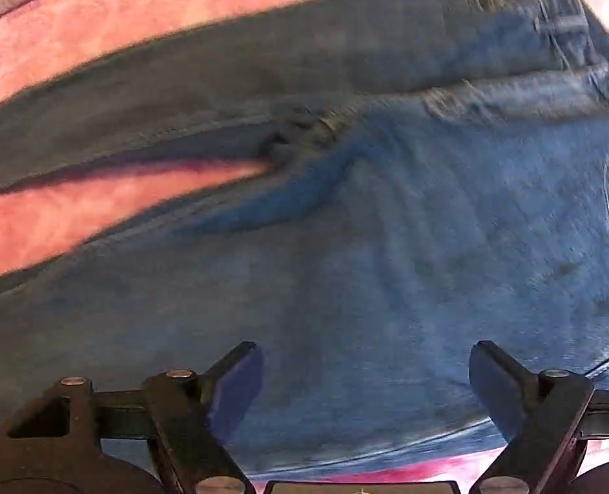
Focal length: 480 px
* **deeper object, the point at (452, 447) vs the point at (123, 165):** point at (123, 165)
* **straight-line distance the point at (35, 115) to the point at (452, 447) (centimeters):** 56.3
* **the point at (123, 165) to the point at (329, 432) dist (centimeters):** 29.9
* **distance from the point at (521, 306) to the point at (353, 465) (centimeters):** 13.6
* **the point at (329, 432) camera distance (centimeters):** 25.6
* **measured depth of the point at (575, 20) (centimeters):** 36.7
